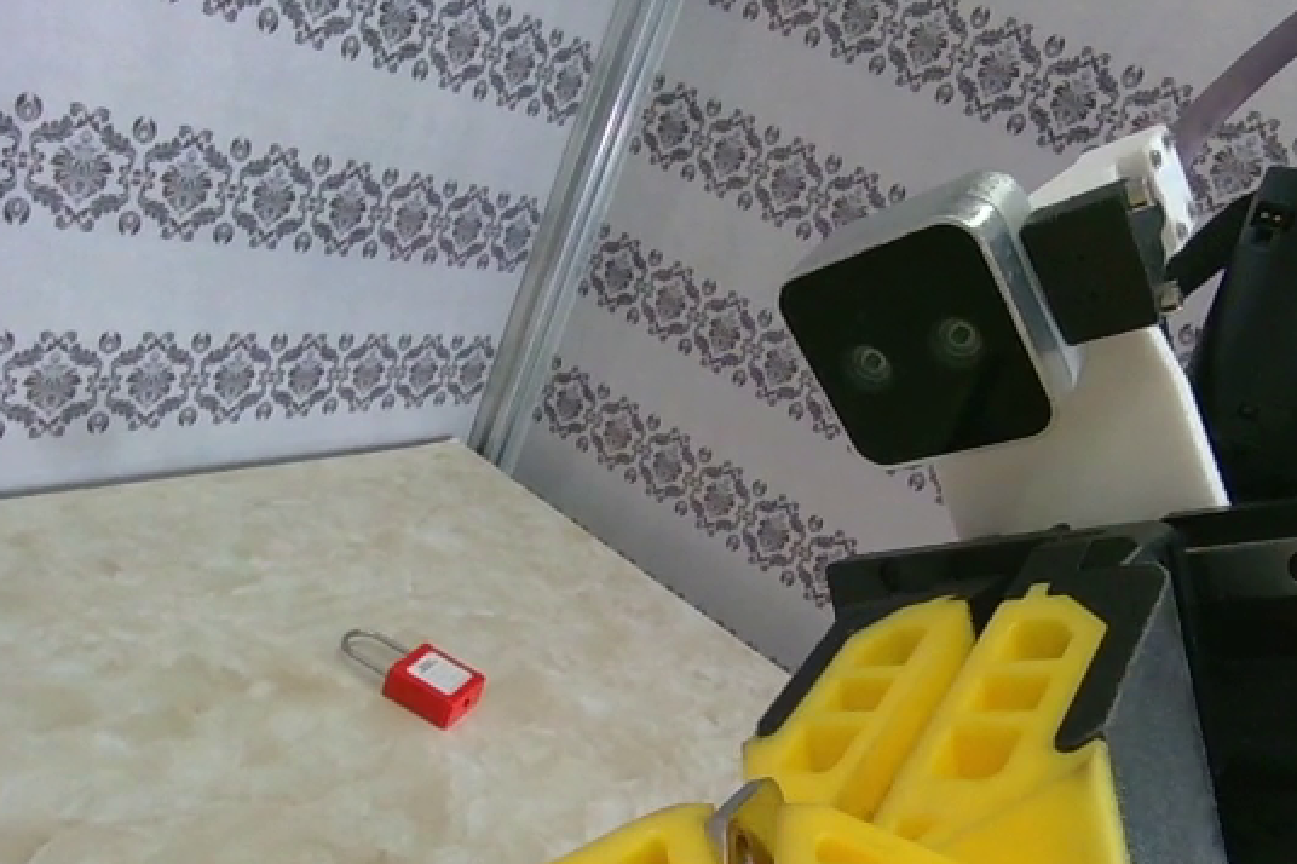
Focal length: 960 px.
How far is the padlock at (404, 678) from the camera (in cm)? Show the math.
Physical span ≈ 3.8 cm
Endpoints: (392, 700), (425, 643)
Apparent span = √((425 - 392)² + (700 - 643)²) = 66 px
Distance = focal length · physical span / apparent span = 960 · 3.8 / 66 = 55.3 cm
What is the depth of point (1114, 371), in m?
0.16
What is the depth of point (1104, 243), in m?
0.15
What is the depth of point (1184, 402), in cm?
16.2
